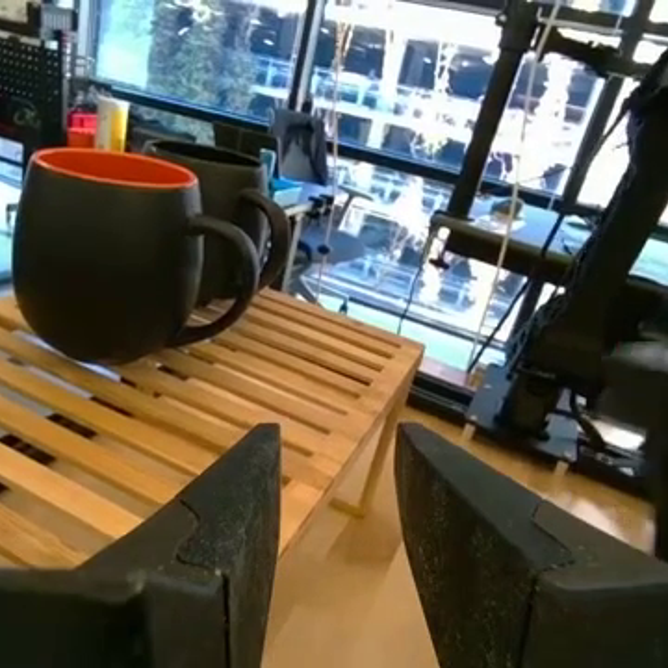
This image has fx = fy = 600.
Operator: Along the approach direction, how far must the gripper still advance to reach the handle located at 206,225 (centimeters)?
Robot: Approximately 22.3 centimeters.
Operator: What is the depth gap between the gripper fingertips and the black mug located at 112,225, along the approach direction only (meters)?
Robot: Approximately 0.201 meters.
